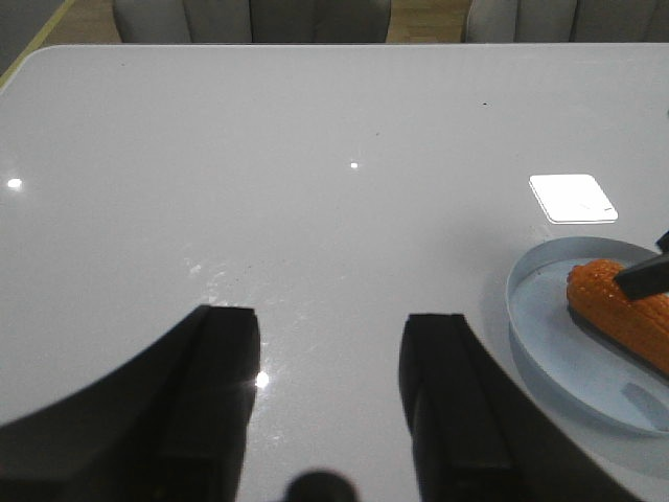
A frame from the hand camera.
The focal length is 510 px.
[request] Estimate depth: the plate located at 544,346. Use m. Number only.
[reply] 0.401
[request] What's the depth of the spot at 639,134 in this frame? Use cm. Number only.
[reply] 62.3
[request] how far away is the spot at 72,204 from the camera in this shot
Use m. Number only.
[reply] 0.511
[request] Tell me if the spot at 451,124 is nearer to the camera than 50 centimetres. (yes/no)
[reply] no
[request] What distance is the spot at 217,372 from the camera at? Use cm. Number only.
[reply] 9.2
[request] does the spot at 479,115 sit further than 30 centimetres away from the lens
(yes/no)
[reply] yes
